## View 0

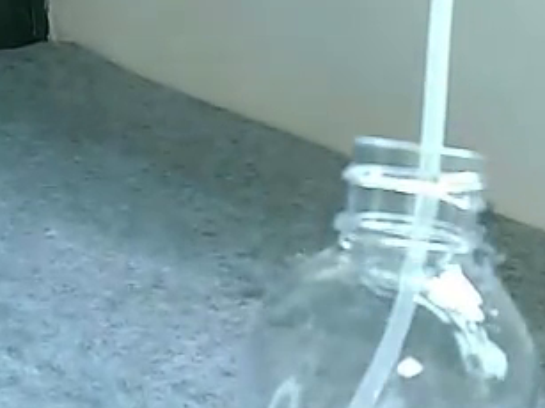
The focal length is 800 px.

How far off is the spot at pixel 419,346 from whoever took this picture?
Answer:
It's about 0.111m away.
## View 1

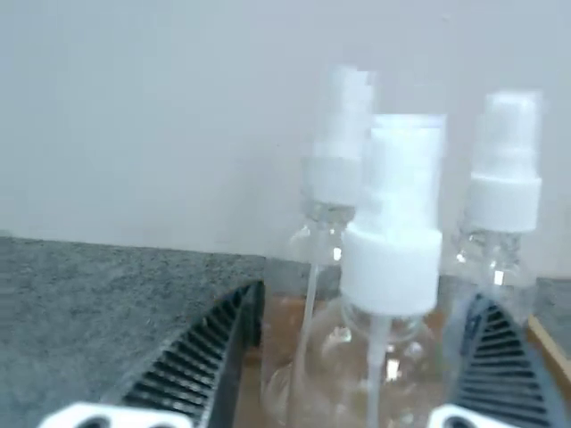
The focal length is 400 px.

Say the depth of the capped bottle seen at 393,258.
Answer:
I'd say 0.089m.
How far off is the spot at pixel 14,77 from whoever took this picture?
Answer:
Approximately 0.253m.
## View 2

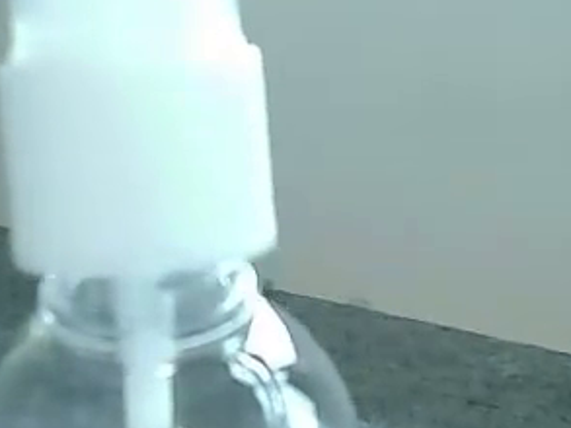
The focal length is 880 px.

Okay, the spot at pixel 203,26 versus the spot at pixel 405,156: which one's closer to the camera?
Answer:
Looks like the spot at pixel 203,26.
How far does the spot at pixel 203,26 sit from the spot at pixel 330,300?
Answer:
roughly 0.487m
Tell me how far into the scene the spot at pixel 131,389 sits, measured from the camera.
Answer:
0.077m or so.
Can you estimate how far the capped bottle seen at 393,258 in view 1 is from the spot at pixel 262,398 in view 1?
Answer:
Around 0.131m.
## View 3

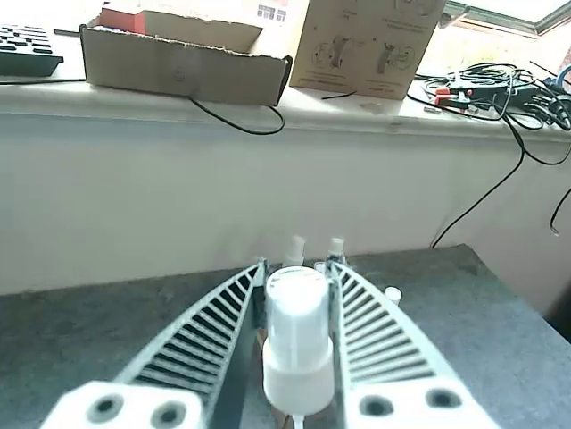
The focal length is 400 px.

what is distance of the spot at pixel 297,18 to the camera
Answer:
0.488m, roughly.
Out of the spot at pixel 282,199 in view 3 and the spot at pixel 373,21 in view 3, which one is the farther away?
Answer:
The spot at pixel 282,199 in view 3 sits farther back.
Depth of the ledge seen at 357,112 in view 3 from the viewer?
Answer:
0.504m from the camera.
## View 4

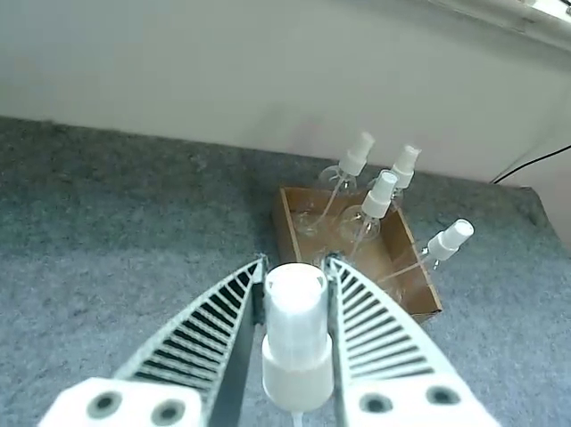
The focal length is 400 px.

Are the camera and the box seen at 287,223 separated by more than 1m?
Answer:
No
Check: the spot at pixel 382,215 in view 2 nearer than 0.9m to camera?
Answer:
Yes
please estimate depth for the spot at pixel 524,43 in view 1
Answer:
Around 0.235m.
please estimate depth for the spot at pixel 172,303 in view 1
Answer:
0.251m from the camera.
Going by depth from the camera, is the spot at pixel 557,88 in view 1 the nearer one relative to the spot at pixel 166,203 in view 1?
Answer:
Yes
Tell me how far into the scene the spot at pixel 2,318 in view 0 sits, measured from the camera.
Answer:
Approximately 0.395m.
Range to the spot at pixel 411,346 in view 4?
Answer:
Roughly 0.087m.
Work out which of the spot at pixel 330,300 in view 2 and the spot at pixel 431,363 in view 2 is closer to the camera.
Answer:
The spot at pixel 431,363 in view 2.
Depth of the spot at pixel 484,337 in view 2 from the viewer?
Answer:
The spot at pixel 484,337 in view 2 sits about 0.510m away.
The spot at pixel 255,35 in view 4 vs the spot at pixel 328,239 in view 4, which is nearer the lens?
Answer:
The spot at pixel 255,35 in view 4, it seems.
